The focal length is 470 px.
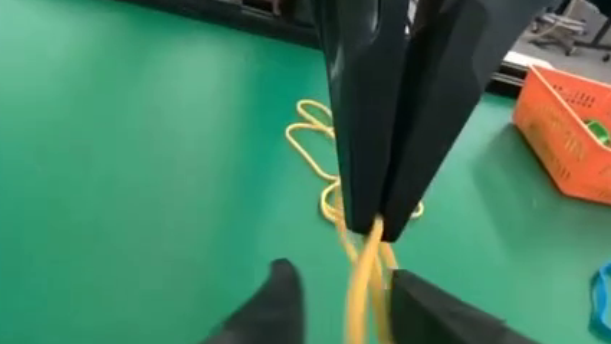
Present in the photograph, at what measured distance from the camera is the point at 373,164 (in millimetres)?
98

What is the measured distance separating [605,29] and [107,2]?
16.190ft

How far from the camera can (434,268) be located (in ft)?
0.913

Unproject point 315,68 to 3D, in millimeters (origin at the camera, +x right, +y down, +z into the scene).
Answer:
(10, -97, 448)

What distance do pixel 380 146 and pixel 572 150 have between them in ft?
1.170

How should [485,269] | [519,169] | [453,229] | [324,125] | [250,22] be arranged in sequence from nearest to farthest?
[485,269], [453,229], [324,125], [519,169], [250,22]

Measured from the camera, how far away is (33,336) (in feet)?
0.588

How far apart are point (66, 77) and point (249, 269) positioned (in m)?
0.196

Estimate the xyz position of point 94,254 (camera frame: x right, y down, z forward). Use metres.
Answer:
(-0.099, 0.039, 0.217)

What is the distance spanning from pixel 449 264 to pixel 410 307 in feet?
0.672

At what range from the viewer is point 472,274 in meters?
0.285

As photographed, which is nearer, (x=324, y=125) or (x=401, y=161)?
(x=401, y=161)

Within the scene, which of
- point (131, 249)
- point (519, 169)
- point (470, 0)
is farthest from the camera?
point (519, 169)

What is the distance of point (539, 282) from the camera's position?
0.973ft

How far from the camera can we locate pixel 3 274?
19.6 cm

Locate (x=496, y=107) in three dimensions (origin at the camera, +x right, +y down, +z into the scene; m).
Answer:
(0.206, -0.069, 0.508)

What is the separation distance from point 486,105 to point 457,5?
1.451ft

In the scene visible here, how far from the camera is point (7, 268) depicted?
199 millimetres

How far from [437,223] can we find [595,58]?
4.664 m

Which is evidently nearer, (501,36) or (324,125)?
(501,36)

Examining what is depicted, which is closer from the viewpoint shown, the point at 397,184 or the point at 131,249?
the point at 397,184

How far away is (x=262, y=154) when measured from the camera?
0.317 metres

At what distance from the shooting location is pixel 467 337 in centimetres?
7.9
